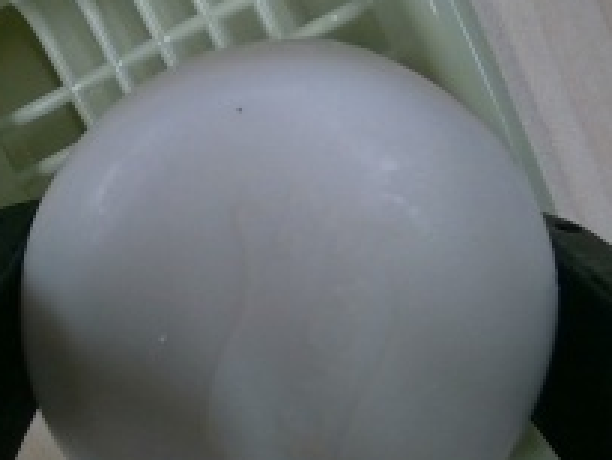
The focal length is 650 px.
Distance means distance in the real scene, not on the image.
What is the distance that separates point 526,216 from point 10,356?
61 millimetres

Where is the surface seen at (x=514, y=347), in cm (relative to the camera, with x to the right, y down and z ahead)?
(2.2, 1.3, 7.5)

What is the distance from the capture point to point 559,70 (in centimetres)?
13.0

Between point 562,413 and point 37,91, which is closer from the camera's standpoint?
point 562,413

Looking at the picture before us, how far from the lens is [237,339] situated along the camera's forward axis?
0.069 meters

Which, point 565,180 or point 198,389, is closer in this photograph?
point 198,389

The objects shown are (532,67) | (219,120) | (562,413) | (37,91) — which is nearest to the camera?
(219,120)

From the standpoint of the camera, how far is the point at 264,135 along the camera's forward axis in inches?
2.56

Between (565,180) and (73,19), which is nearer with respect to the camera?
(73,19)

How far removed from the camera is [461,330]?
0.072m

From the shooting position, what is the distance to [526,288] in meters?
0.075

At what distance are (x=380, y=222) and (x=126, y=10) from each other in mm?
65

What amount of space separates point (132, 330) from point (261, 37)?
59mm

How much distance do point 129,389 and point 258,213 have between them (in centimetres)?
2.4

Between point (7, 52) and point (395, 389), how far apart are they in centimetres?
8.6

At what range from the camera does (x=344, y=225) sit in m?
0.067

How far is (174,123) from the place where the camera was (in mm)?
64

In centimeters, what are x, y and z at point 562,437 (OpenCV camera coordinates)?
(3.1, 2.6, 8.7)

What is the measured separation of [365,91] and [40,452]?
11.7cm

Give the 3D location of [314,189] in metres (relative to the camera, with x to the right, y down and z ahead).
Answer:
(0.001, -0.004, 0.066)

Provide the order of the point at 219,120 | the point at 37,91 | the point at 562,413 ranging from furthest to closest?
the point at 37,91
the point at 562,413
the point at 219,120

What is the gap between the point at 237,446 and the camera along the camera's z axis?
0.237ft

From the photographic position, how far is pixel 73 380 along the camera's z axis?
0.232 feet
